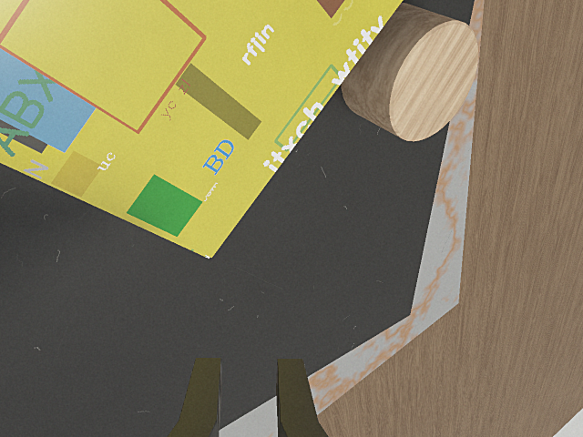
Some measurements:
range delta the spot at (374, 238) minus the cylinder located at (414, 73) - 105 mm
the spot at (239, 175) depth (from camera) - 207 mm
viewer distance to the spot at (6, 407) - 230 mm
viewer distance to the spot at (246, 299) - 291 mm
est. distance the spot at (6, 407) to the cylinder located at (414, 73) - 214 mm
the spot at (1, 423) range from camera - 233 mm
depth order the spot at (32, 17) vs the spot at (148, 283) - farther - The spot at (148, 283)
